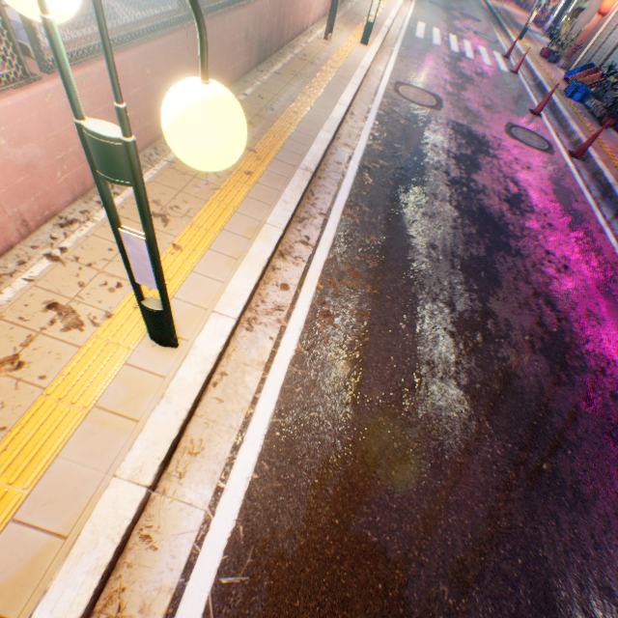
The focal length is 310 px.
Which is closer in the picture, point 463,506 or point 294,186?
point 463,506

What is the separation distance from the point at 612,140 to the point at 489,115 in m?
4.27

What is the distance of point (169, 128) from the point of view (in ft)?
3.23

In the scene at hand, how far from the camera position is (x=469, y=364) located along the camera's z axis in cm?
338

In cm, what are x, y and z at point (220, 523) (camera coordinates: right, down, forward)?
(-60, 145, 209)

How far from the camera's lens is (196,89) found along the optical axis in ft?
3.11

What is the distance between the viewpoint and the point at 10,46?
209 cm

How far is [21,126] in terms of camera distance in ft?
7.72

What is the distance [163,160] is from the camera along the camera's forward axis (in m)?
3.85

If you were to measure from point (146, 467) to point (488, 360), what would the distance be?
11.3 ft

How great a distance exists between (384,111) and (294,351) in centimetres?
667

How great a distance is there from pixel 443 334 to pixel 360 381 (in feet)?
4.18

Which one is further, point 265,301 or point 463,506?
point 265,301

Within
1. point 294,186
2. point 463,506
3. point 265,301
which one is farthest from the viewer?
point 294,186

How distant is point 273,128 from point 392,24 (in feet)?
40.7

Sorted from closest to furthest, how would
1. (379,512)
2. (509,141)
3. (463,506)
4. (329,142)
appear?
(379,512), (463,506), (329,142), (509,141)

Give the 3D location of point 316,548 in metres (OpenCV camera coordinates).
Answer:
(0.05, 1.65, 2.13)

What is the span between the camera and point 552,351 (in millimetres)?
3807

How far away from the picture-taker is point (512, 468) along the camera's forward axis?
2799 mm

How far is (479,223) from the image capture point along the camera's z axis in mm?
5164

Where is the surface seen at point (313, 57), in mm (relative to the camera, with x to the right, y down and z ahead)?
(105, -6055, 7438)

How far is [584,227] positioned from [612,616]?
619 centimetres

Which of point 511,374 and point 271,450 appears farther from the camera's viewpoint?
point 511,374
